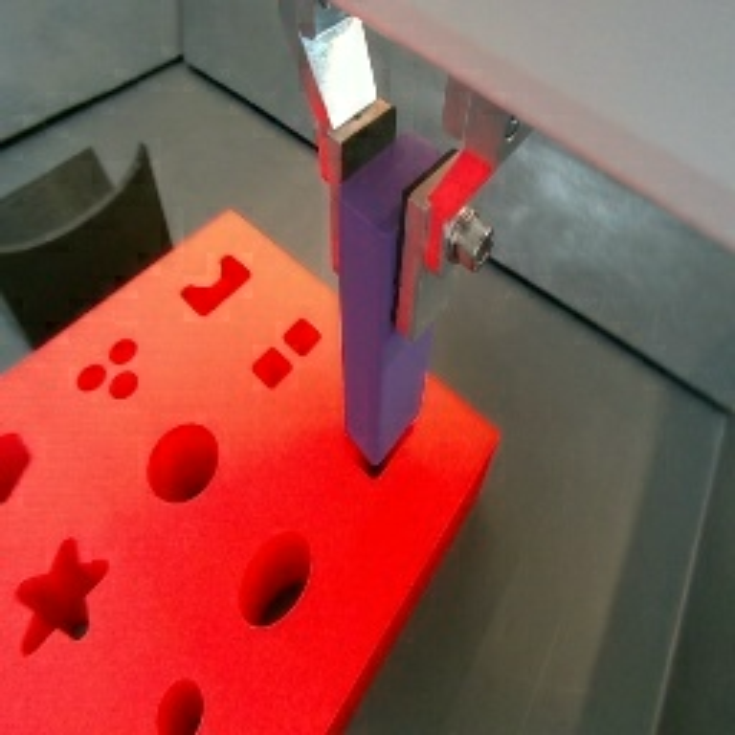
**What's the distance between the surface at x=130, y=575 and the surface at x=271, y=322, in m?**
0.129 m

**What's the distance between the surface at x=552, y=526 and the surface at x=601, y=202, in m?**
0.197 m

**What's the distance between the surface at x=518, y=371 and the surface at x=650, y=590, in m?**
0.129 m

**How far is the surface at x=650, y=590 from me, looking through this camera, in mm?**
252 mm

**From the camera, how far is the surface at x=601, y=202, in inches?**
13.6 in

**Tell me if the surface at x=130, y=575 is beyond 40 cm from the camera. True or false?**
false

